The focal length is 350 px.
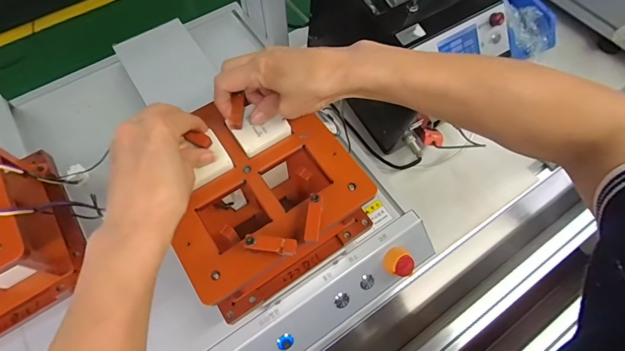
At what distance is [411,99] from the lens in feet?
0.991

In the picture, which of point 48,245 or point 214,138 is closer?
point 214,138

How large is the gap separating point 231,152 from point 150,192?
117 millimetres

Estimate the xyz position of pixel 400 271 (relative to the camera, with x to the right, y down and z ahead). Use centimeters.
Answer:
(11.5, 12.5, 46.1)

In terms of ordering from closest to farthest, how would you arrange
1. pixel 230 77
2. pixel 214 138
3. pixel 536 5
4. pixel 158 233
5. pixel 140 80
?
pixel 158 233, pixel 230 77, pixel 214 138, pixel 140 80, pixel 536 5

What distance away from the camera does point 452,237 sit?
664 millimetres

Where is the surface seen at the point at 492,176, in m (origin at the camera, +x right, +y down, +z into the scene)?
(0.310, 0.002, 0.612)

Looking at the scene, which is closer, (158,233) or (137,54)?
(158,233)

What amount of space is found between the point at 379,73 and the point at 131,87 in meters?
0.434

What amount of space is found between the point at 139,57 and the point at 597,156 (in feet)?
1.960

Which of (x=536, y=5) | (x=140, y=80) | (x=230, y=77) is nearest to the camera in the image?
(x=230, y=77)

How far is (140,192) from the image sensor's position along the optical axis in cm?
25.0

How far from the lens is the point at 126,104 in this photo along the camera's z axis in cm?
54.9

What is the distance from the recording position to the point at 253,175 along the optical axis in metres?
0.349

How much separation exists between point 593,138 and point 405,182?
427mm

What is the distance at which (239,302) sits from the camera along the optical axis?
1.258 feet

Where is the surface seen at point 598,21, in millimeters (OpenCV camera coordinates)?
(634, -342, 788)

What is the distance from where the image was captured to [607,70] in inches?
32.83

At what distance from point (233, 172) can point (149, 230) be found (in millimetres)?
119

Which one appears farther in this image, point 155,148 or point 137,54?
point 137,54

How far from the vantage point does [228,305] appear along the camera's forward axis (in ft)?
1.249

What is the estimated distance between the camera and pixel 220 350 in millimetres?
416
